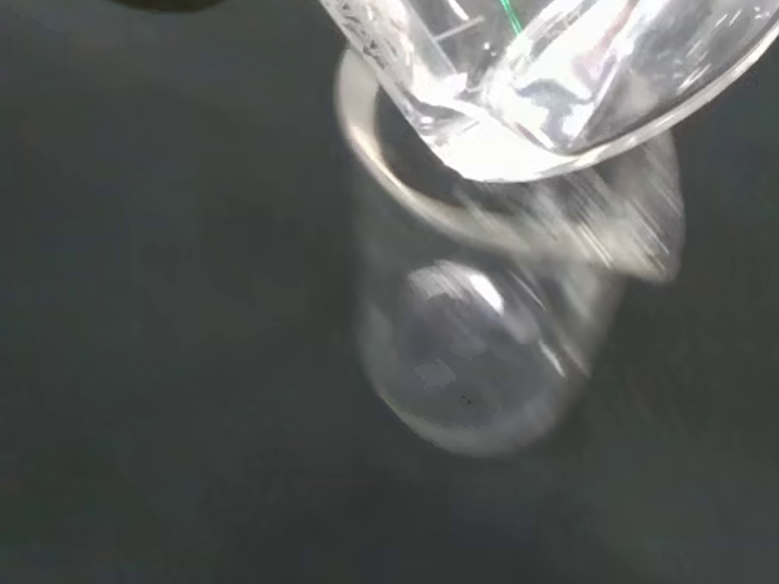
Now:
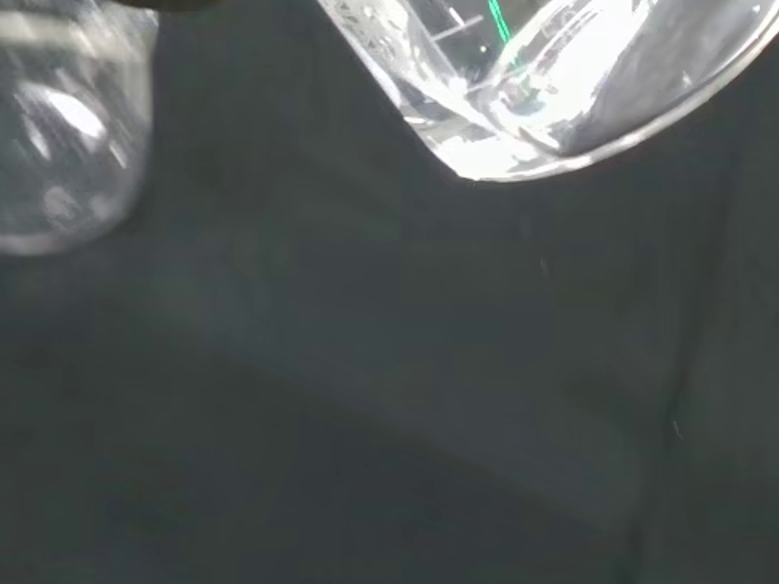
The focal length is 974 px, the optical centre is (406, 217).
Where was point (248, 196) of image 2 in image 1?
[698, 397]
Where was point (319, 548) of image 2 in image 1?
out of view
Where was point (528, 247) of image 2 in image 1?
out of view
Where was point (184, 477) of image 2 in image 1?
out of view
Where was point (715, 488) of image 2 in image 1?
out of view
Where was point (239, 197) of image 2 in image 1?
[688, 398]
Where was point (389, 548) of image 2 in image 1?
out of view
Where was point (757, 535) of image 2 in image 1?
out of view
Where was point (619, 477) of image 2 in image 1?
out of view
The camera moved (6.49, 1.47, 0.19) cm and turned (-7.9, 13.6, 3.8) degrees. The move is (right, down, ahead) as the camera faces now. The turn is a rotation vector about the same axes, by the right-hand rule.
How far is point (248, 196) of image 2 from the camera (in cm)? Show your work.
Same point in image 1: (698, 397)
Lens distortion: small
With the camera's turn undone = (698, 397) rotated by (7.9, -13.6, -3.8) degrees = (462, 245)
Shift in x = 462 − 248 = 214 px
Pixels from centre = 462 − 406 = 56 px
Depth = (focal length × move right − pixels from centre × move ahead) / shift = (974 × 6.49 − 56 × 0.19) / 214 = (6321.26 − 10.64) / 214 = 6310.62 / 214 = 29.5 cm
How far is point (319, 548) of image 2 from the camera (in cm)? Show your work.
Same point in image 1: out of view, so can't triangulate
Depth by eye ≈ 25.0 cm
